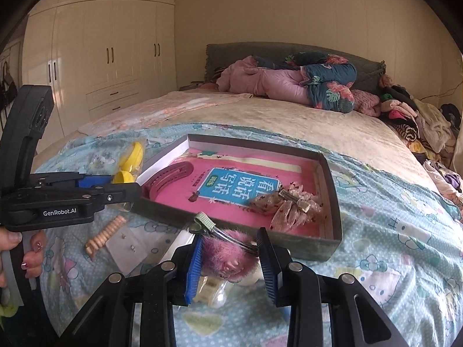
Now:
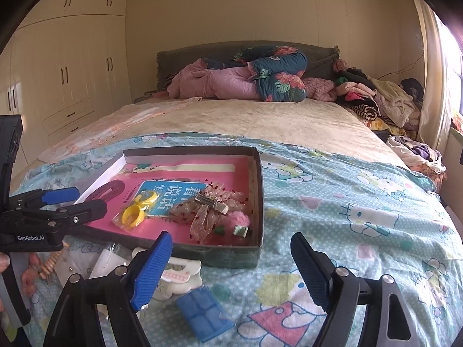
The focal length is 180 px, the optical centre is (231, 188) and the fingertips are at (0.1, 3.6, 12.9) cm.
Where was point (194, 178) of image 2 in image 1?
[265, 173]
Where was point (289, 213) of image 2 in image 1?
[353, 218]
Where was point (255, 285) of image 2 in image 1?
[329, 275]
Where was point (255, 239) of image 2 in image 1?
[332, 235]
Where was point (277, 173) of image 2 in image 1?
[338, 181]
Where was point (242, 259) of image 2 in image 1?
[322, 251]
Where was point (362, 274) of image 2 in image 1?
[403, 277]
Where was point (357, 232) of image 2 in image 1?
[401, 242]
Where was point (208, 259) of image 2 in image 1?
[292, 249]
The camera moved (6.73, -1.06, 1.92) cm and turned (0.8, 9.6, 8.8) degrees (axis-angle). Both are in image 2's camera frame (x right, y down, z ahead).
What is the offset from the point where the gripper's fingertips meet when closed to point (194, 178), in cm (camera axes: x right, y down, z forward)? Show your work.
In image 1: (265, 173)
Lens distortion: small
Corrected for the turn = (265, 173) rotated by (-0.8, -9.6, -8.8) degrees = (232, 173)
Parallax in x = 232 - 194 = 38 px
Pixels from centre = 232 - 231 = 1 px
Depth = (focal length * move right - pixels from centre * move ahead) / parallax = (180 * 6.73 - 1 * 1.92) / 38 = (1211.4 - 1.92) / 38 = 1209.48 / 38 = 31.8 cm
Right of the camera ≈ -6.5 cm
Down from the camera ≈ -1.6 cm
From the fingertips = (right, down, depth) - fingertips = (-6.5, -1.6, 31.8) - (0.1, 3.6, 12.9) = (-6.6, -5.2, 18.9) cm
Would the fingertips close on that exact spot? no
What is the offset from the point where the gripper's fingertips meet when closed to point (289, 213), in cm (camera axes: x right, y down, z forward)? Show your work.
In image 1: (353, 218)
Lens distortion: too large to triangulate
Depth by eye ≈ 21.3 cm
Right of the camera ≈ 7.2 cm
Down from the camera ≈ 3.2 cm
From the fingertips = (right, down, depth) - fingertips = (7.2, 3.2, 21.3) - (0.1, 3.6, 12.9) = (7.1, -0.4, 8.4) cm
Would the fingertips close on that exact spot? no
